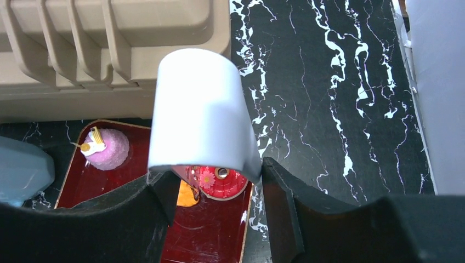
If the gripper and the pink toy cake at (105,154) were listed in the camera's left-to-right order, would the pink toy cake come first? Answer: yes
If someone said the pink toy cake is to the right of the red donut in this photo, would they be wrong? Answer: yes
